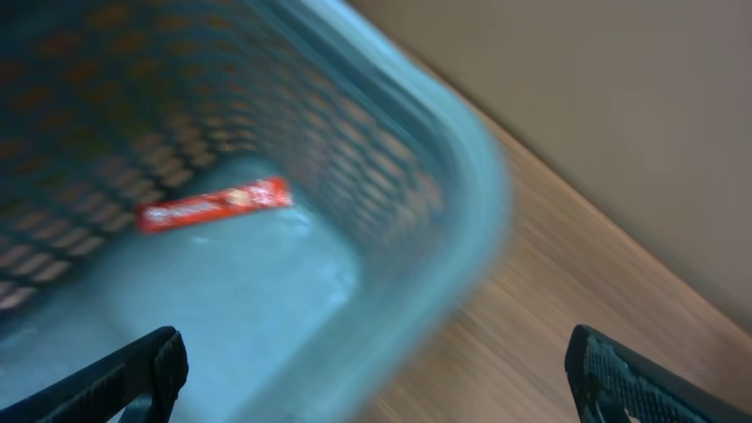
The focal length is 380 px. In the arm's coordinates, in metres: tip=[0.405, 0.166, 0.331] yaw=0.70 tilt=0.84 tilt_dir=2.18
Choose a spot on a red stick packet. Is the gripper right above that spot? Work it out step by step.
Red stick packet: at (262, 194)
Going straight down, the gripper lands at: (358, 353)
Gap right in the picture ≈ -0.097 m
Gap up in the picture ≈ 0.173 m
Picture right, in the arm's axes = (cos(yaw), sin(yaw)) = (cos(0.70), sin(0.70)) = (0.765, 0.644)
Picture up, in the arm's axes = (-sin(yaw), cos(yaw)) = (-0.644, 0.765)
Move = gap right × picture right + gap up × picture up = -0.097 × (0.765, 0.644) + 0.173 × (-0.644, 0.765) = (-0.186, 0.070) m
Target = tip + move = (0.405, 0.166) + (-0.186, 0.070) = (0.219, 0.236) m
Distance to move = √((-0.186)² + 0.070²) = 0.199 m
Lined up (within 0.02 m)? 0.199 ≥ 0.02, so no
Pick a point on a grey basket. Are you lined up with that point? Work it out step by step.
Grey basket: at (176, 99)
Going straight down, the gripper lands at: (358, 353)
Gap right in the picture ≈ -0.158 m
Gap up in the picture ≈ 0.213 m
Picture right, in the arm's axes = (cos(yaw), sin(yaw)) = (cos(0.70), sin(0.70)) = (0.765, 0.644)
Picture up, in the arm's axes = (-sin(yaw), cos(yaw)) = (-0.644, 0.765)
Move = gap right × picture right + gap up × picture up = -0.158 × (0.765, 0.644) + 0.213 × (-0.644, 0.765) = (-0.258, 0.061) m
Target = tip + move = (0.405, 0.166) + (-0.258, 0.061) = (0.147, 0.227) m
Distance to move = √((-0.258)² + 0.061²) = 0.265 m
Lined up (within 0.02 m)? 0.265 ≥ 0.02, so no
